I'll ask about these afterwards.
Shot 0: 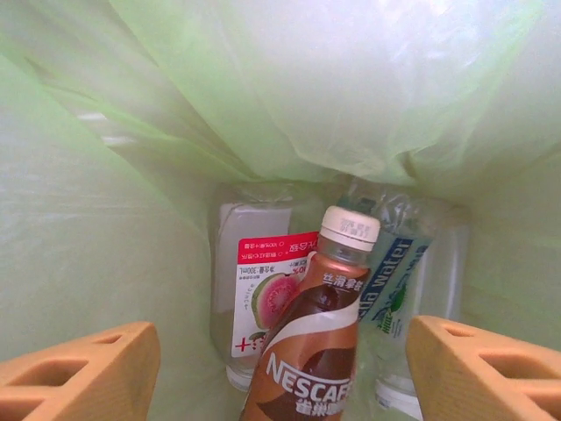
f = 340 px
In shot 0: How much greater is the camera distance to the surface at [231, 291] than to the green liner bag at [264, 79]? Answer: ~8.1 cm
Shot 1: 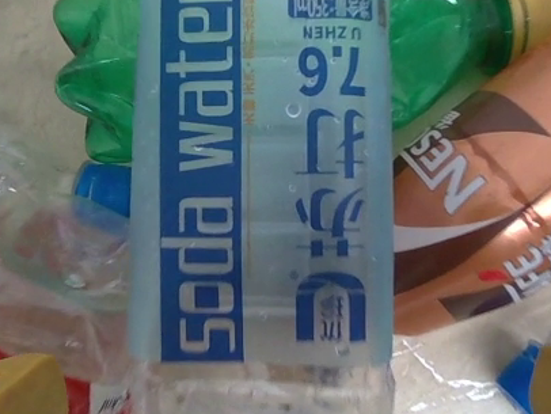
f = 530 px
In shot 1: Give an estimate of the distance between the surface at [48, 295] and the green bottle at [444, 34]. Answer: ~13.8 cm
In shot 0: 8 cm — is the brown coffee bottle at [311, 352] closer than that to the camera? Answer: No
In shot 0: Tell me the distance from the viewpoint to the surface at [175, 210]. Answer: ~17.6 cm
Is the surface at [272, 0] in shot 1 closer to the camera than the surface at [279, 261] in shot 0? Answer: Yes
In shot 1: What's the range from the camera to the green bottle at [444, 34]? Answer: ~16.7 cm
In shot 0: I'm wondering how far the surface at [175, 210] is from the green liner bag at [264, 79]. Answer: ~8.1 cm
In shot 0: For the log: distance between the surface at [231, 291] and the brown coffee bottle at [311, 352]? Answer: ~6.3 cm
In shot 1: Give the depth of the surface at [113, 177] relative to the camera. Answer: ~16.8 cm
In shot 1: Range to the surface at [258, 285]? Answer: ~10.1 cm
